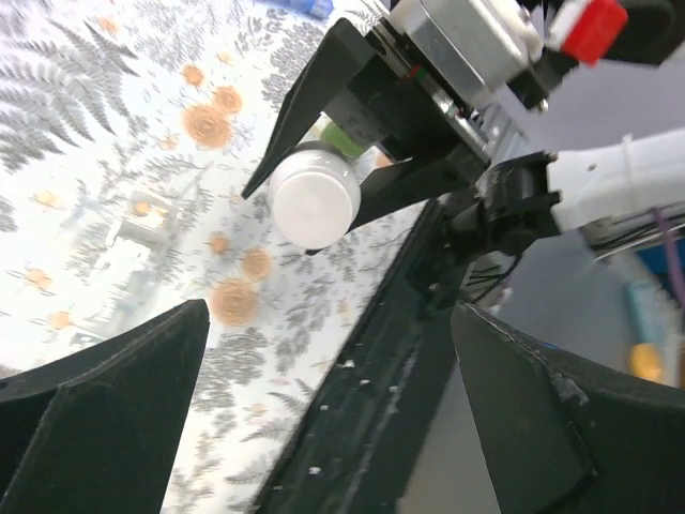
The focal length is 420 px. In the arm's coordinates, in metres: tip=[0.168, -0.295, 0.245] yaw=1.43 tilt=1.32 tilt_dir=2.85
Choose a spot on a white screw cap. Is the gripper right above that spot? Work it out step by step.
White screw cap: at (314, 195)
Spot straight below the gripper: (183, 378)
Gap right in the image ≈ 0.007 m
Gap up in the image ≈ 0.065 m
Image right, in the arm's axes = (cos(yaw), sin(yaw)) = (cos(1.43), sin(1.43)) = (0.140, 0.990)
Image up, in the arm's axes = (-sin(yaw), cos(yaw)) = (-0.990, 0.140)
Move = gap right × image right + gap up × image up = 0.007 × (0.140, 0.990) + 0.065 × (-0.990, 0.140) = (-0.063, 0.016) m
Goal = tip + move = (0.168, -0.295) + (-0.063, 0.016) = (0.105, -0.279) m
Distance to move = √((-0.063)² + 0.016²) = 0.065 m
Lined up (within 0.02 m)? 0.065 ≥ 0.02, so no
